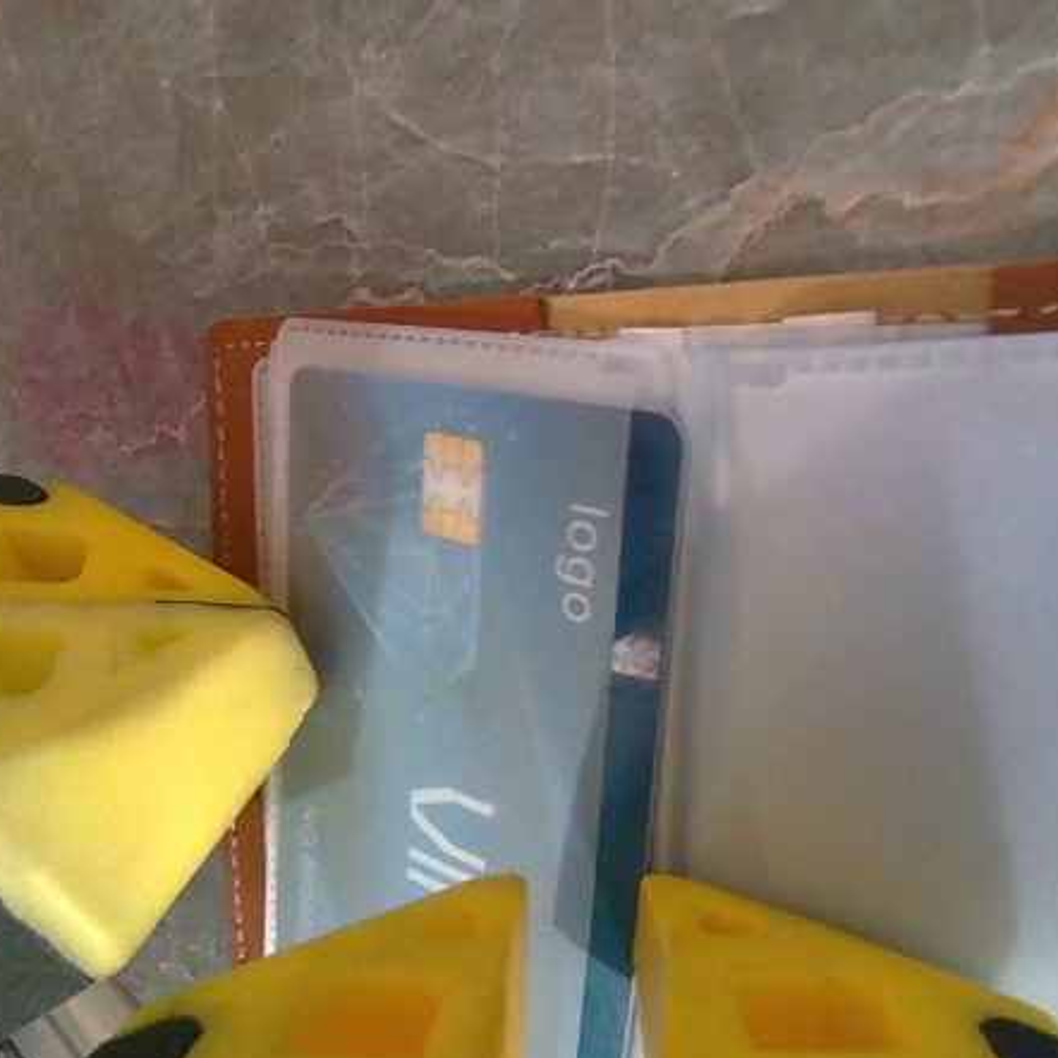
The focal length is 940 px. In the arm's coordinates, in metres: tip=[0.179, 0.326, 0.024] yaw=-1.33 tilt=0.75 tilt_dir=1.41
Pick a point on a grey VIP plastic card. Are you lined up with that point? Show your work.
Grey VIP plastic card: pixel (477, 537)
Spot straight below the gripper: (624, 896)
Gap right in the picture ≈ -0.019 m
Gap up in the picture ≈ 0.037 m
Picture right, in the arm's axes = (cos(yaw), sin(yaw)) = (cos(-1.33), sin(-1.33)) = (0.238, -0.971)
Picture up, in the arm's axes = (-sin(yaw), cos(yaw)) = (0.971, 0.238)
Move = gap right × picture right + gap up × picture up = -0.019 × (0.238, -0.971) + 0.037 × (0.971, 0.238) = (0.031, 0.027) m
Target = tip + move = (0.179, 0.326) + (0.031, 0.027) = (0.210, 0.353) m
Distance to move = √(0.031² + 0.027²) = 0.041 m
Lined up (within 0.02 m)? 0.041 ≥ 0.02, so no
